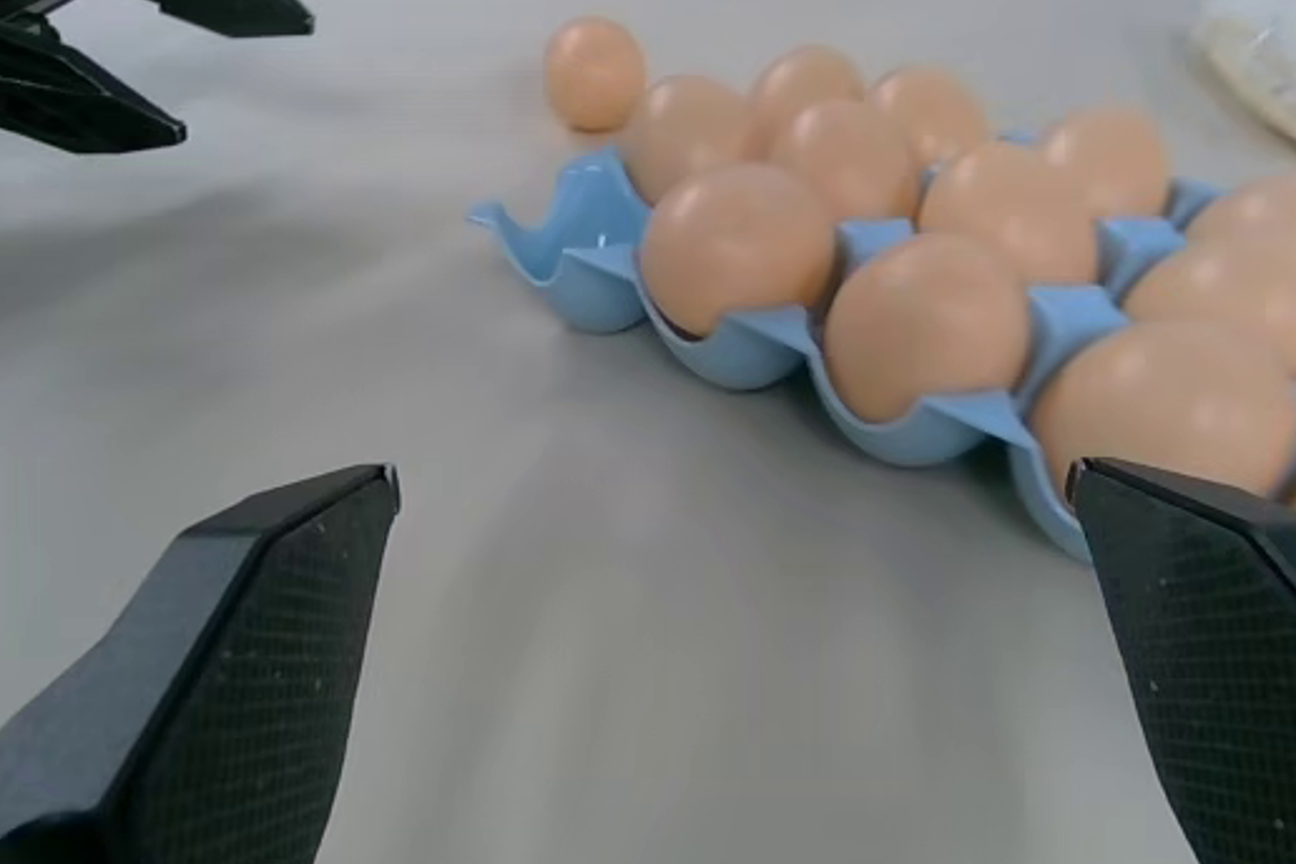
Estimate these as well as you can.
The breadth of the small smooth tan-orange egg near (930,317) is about 4 cm.
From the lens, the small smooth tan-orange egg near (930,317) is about 20 cm away.
